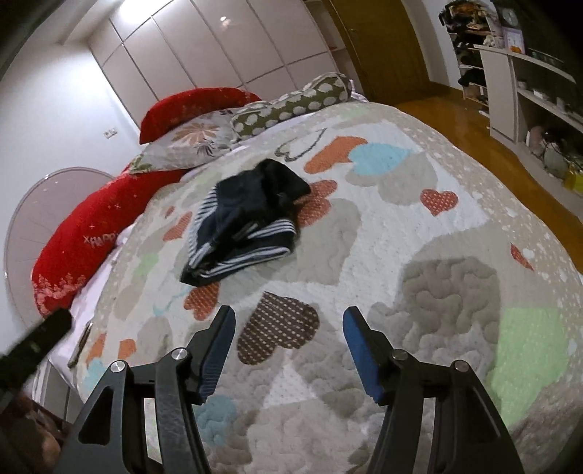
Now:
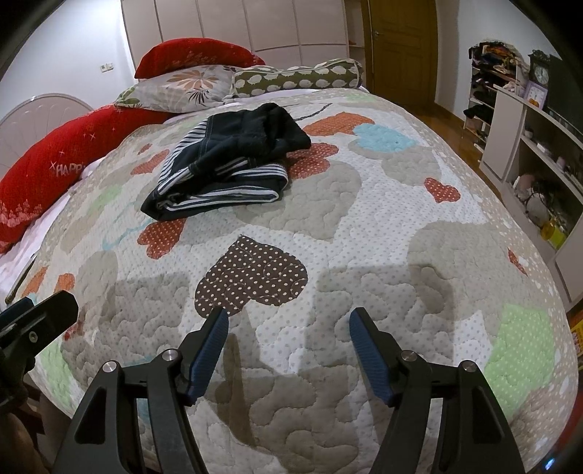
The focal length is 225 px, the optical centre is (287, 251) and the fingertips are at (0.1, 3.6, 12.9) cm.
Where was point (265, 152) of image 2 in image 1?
[269, 213]
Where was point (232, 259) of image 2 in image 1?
[260, 314]
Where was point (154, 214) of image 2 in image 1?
[192, 282]
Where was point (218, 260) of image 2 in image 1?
[250, 316]
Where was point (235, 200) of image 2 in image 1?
[255, 261]
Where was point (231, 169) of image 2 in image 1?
[245, 234]
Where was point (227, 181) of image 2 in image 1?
[245, 244]
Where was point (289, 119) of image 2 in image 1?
[285, 170]
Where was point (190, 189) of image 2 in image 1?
[217, 256]
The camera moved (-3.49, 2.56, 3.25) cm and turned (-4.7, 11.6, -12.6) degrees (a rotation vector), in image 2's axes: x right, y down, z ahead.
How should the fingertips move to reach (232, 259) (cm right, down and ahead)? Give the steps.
Same point in image 1: (260, 314)
Lens distortion: small
Without the rotation = (260, 314) rotated by (4.7, -11.6, 12.6) degrees = (201, 285)
Disparity in x = 201 - 232 = -31 px
Pixels from centre = 201 - 287 = -86 px
Depth = (focal length * move right - pixels from centre * move ahead) / disparity = (225 * (-3.49) - (-86) * 3.25) / (-31) = (-785.25 - (-279.5)) / (-31) = -505.75 / (-31) = 16.3 cm
Right of the camera = (x - centre x) * depth / focal length = (232 - 287) * 16.3 / 225 = -4.0 cm
Down from the camera = (y - centre y) * depth / focal length = (259 - 251) * 16.3 / 225 = 0.6 cm
Offset = (right, down, depth) - fingertips = (-4.0, 0.6, 16.3) - (0.1, 3.6, 12.9) = (-4.1, -3.0, 3.4) cm
If I closed now, would that point be between the fingertips? no
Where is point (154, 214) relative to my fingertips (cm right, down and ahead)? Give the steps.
Same point in image 1: (192, 282)
Lens distortion: too large to triangulate
Depth by eye ≈ 21.1 cm
Right of the camera ≈ -14.5 cm
Down from the camera ≈ -4.0 cm
Offset = (right, down, depth) - fingertips = (-14.5, -4.0, 21.1) - (0.1, 3.6, 12.9) = (-14.6, -7.6, 8.2) cm
If I closed now, would that point be between the fingertips? no
